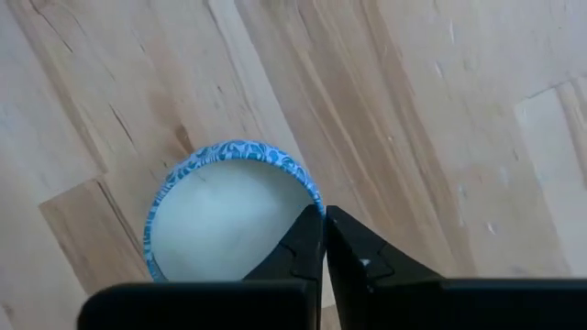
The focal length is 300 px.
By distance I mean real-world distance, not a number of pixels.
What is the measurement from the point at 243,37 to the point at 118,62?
0.06 m

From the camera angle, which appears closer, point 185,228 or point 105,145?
point 185,228

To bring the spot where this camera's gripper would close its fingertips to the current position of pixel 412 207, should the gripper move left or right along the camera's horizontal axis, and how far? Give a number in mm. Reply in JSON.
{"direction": "right", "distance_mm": 39}

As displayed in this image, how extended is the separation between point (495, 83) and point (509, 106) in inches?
0.44

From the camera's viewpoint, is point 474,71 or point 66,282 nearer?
point 474,71

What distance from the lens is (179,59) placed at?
0.430 feet

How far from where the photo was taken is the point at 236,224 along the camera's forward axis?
0.358 feet

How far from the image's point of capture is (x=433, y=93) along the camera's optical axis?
0.405ft

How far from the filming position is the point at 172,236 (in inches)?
4.11

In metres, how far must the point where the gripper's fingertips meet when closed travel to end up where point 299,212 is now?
0.01

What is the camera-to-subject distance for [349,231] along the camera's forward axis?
0.267ft

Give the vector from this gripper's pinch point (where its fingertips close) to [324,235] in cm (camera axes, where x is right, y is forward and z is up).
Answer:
(-0.3, -2.1, -0.2)

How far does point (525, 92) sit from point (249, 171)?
0.12 m

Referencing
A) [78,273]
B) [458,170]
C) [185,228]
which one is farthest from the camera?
[78,273]

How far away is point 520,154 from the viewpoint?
124mm

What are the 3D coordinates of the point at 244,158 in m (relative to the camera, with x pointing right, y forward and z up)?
(-0.019, 0.104, 0.003)

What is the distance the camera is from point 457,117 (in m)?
0.12

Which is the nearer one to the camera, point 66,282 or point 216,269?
point 216,269

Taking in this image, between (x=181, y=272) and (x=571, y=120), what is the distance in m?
0.17

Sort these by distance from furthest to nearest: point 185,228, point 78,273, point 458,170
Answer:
1. point 78,273
2. point 458,170
3. point 185,228

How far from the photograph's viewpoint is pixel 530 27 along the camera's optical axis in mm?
116

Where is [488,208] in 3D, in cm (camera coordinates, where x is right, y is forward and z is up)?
(8.2, 12.8, -1.9)

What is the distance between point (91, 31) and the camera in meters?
0.13

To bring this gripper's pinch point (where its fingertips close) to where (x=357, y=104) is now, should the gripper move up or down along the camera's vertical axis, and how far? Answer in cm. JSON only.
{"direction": "up", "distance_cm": 4.4}

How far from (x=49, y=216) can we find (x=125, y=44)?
0.312 feet

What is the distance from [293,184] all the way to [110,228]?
0.332 feet

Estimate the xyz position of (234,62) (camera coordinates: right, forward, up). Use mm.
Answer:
(-28, 129, 45)
